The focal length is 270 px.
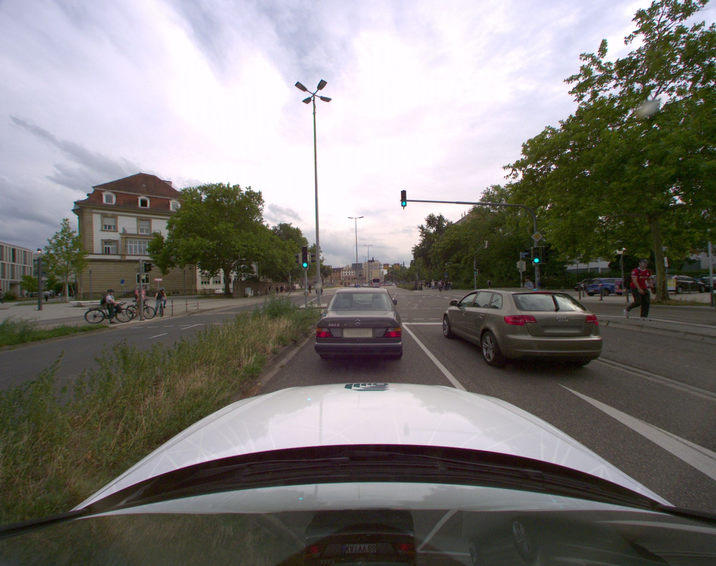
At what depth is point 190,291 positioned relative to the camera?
1849 inches

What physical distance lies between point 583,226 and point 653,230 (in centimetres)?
347

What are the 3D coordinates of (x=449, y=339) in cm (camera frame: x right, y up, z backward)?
(232, -154, -721)

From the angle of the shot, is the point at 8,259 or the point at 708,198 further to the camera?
the point at 8,259

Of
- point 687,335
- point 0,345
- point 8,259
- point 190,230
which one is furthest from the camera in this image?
point 8,259

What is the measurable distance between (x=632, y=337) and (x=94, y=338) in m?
16.4

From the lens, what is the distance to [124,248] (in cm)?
4276

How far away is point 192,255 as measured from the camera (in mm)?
32297

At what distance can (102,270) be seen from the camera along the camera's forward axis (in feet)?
134

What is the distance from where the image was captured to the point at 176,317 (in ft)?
51.6

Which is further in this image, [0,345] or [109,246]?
[109,246]

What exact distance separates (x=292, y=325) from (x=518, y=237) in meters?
35.3

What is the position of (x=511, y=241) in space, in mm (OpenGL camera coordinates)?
(19361, 5100, -34850)

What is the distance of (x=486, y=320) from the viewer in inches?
205

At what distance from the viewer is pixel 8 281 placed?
6147cm

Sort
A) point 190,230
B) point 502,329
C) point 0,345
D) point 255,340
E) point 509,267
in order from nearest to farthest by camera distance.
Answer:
1. point 502,329
2. point 255,340
3. point 0,345
4. point 190,230
5. point 509,267

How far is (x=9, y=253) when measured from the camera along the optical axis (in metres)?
62.0

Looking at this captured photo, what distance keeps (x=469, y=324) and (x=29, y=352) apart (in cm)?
1153

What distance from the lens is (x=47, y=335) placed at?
9.04 m

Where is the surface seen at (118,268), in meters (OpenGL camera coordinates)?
(-38.34, 2.05, -41.92)

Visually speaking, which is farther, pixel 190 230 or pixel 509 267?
pixel 509 267

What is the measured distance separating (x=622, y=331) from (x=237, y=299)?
34274mm

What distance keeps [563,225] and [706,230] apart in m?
6.07
